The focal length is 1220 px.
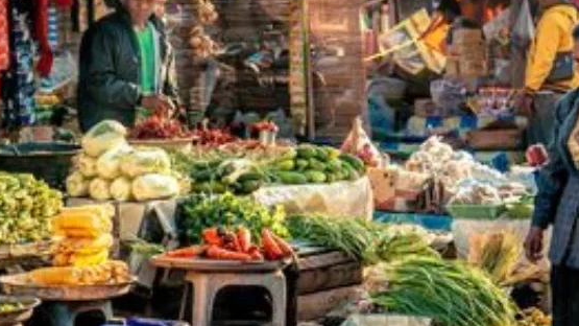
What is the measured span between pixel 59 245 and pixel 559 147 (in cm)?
262

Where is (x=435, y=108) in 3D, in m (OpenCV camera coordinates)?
(1.88, -0.70, 16.18)

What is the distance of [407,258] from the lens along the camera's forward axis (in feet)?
23.9

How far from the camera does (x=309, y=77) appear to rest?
12541 millimetres

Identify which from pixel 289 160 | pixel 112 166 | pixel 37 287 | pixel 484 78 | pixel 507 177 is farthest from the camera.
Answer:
pixel 484 78

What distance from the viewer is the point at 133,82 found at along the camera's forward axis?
30.3 ft

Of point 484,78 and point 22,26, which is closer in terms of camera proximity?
point 22,26

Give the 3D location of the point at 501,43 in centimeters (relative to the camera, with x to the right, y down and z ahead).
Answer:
(279, -158, 1666)

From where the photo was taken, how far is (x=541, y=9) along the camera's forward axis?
13479 millimetres

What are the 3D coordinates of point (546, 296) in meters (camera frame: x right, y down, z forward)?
(1.67, 0.87, 8.15)

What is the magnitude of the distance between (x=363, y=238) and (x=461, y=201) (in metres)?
1.63

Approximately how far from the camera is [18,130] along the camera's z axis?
9.50 meters

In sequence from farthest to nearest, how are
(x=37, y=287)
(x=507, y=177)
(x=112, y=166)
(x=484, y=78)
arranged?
(x=484, y=78) > (x=507, y=177) > (x=112, y=166) > (x=37, y=287)

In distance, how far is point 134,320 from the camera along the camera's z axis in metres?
5.85

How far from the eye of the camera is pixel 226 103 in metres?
15.0

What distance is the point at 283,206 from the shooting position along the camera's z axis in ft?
26.5

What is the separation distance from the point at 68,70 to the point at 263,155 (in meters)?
4.03

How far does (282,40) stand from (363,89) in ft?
5.65

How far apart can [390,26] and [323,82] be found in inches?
248

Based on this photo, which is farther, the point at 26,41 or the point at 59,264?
the point at 26,41

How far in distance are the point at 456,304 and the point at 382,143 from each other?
8979 mm

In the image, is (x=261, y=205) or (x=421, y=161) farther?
(x=421, y=161)

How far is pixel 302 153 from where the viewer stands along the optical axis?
29.3ft
